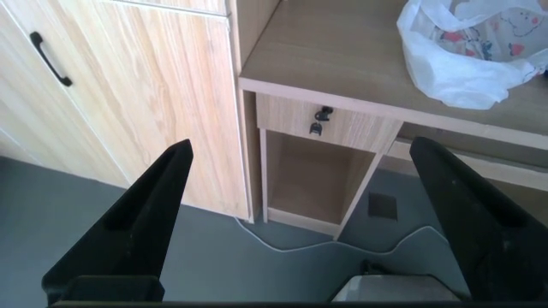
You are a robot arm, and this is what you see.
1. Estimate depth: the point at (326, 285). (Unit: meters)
Around 0.988 meters.
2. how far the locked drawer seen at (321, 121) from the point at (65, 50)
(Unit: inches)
They're about 21.9 inches apart.
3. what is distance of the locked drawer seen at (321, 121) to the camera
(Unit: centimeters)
Close to 58.2 centimeters.
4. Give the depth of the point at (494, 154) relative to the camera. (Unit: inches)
22.4 inches.
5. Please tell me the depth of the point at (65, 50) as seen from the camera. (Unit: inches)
Roughly 23.0 inches from the viewpoint.
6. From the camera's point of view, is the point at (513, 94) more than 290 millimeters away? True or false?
True.
